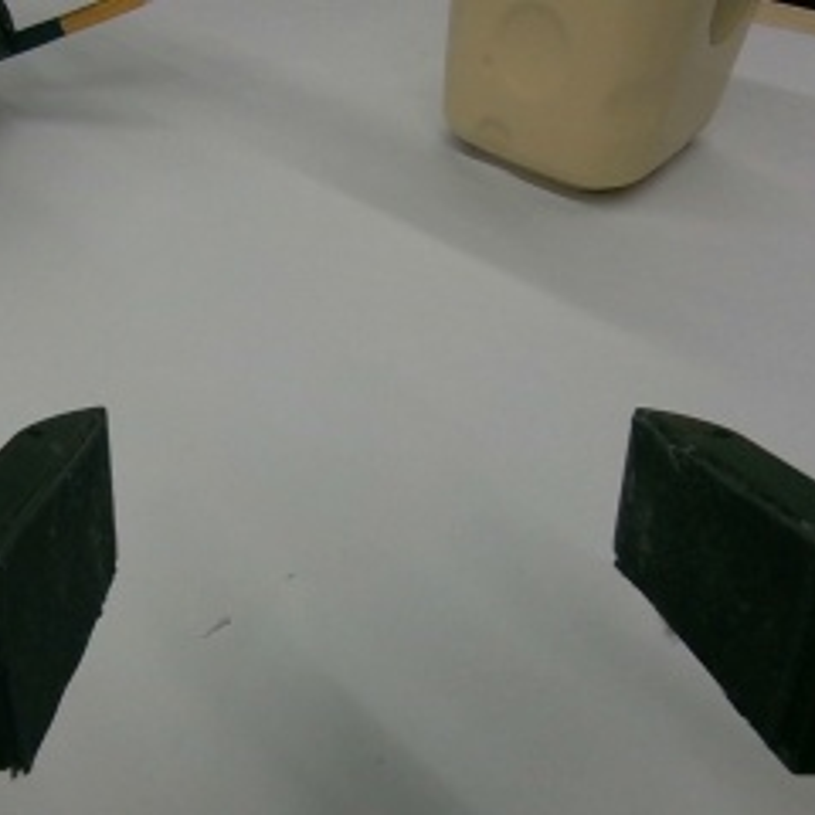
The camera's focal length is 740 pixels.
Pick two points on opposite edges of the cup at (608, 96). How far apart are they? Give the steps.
Real size: about 9.5 cm
Endpoints: (446, 96), (721, 96)
Apparent size = 721 - 446 = 275 px
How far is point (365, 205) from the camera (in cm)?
26.0
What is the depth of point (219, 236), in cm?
25.1
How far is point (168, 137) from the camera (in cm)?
30.1
